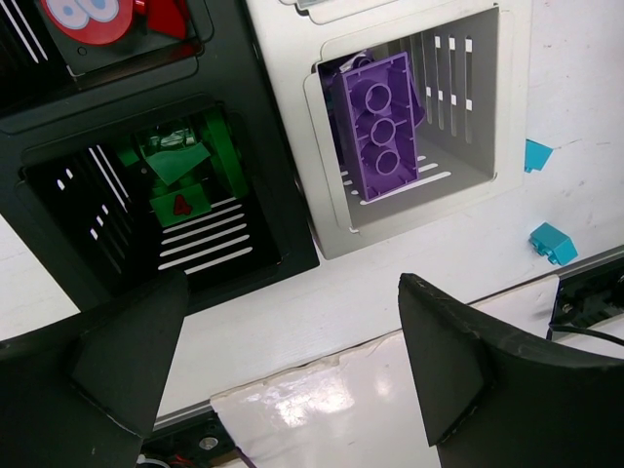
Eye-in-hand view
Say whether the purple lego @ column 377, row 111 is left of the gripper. no
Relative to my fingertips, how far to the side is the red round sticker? Roughly 93 millimeters left for the red round sticker.
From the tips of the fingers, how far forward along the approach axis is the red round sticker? 104 millimeters forward.
